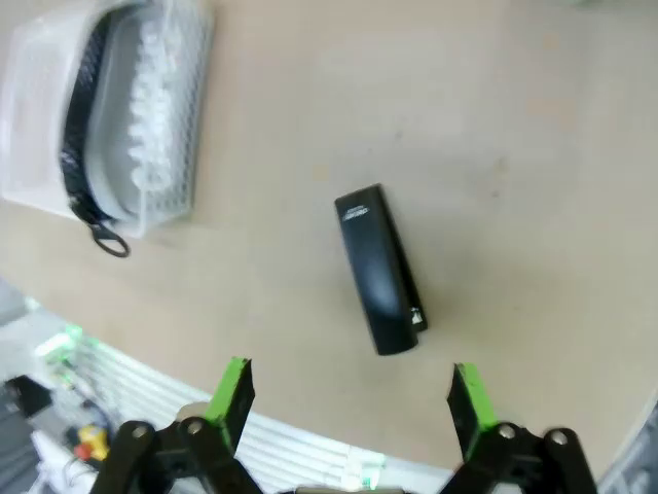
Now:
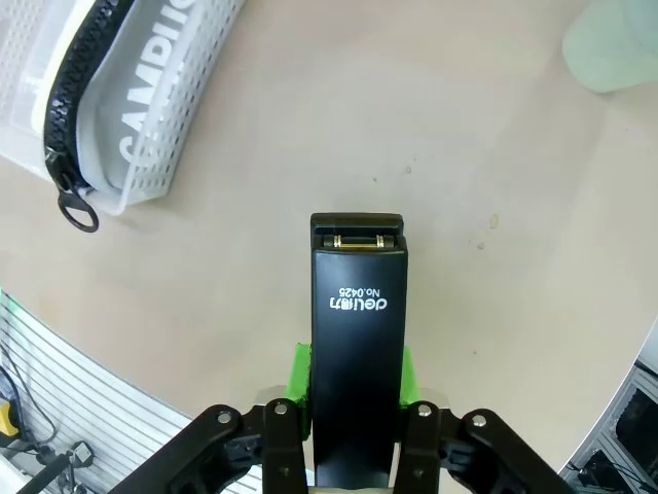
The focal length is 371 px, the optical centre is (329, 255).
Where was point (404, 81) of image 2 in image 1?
[374, 48]
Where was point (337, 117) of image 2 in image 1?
[320, 101]
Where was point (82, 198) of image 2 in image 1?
[108, 228]
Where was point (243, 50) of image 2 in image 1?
[223, 64]
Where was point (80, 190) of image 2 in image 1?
[105, 223]
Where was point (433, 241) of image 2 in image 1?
[442, 198]
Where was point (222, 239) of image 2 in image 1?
[245, 239]
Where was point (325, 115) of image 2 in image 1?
[309, 102]
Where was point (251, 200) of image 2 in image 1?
[262, 197]
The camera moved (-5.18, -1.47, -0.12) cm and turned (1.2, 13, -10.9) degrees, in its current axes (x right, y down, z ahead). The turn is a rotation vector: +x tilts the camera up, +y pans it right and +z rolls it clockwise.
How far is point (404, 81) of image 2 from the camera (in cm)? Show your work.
Same point in image 1: (374, 48)
Lens distortion: too large to triangulate
Depth by eye ~ 25.8 cm
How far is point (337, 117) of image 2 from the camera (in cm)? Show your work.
Same point in image 1: (320, 101)
Lens distortion: too large to triangulate
Depth by eye ~ 26.9 cm
